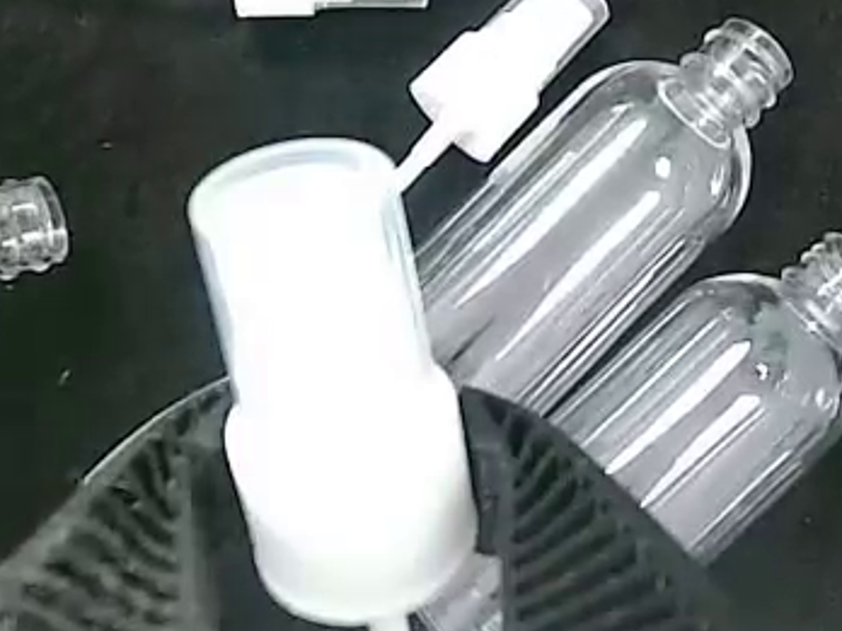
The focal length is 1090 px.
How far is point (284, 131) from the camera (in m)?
0.243
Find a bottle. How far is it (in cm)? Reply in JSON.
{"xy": [630, 180], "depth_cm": 21.7}
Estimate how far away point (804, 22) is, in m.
0.243
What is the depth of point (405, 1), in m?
0.240
